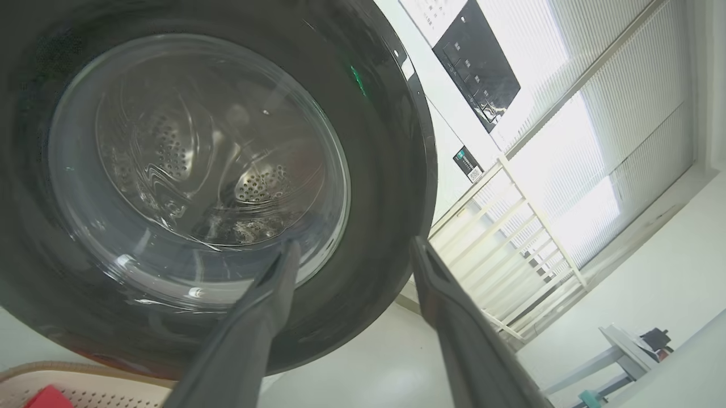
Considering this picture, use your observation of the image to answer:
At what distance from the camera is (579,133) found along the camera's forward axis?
4.700ft

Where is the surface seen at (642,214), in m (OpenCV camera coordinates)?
(1.858, 0.123, 1.747)

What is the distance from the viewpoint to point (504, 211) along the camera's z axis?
53.95 inches

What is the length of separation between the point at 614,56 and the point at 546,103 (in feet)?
1.298

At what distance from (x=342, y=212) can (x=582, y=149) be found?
5.574 feet

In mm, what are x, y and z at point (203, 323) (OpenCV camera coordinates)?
(-200, 162, 340)

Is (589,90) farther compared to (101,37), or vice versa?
(589,90)

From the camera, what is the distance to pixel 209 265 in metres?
0.364

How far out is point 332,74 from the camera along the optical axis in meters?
0.254

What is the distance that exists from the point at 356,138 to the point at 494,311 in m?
1.746

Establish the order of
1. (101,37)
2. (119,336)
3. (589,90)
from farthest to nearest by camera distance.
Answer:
(589,90) > (119,336) > (101,37)

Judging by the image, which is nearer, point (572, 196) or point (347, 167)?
point (347, 167)

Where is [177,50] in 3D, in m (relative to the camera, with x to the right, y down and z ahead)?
(-0.167, -0.132, 0.241)

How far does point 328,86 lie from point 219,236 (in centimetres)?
24.7

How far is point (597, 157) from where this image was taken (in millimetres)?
1517

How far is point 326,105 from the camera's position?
27.7 cm

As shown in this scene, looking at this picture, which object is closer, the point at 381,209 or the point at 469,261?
the point at 381,209

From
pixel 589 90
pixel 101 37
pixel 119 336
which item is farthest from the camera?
pixel 589 90

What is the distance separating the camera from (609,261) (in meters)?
1.724

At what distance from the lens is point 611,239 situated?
5.934ft

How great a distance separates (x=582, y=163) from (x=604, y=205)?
1.340 ft

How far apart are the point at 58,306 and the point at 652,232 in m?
2.551

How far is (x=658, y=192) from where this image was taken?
1722mm
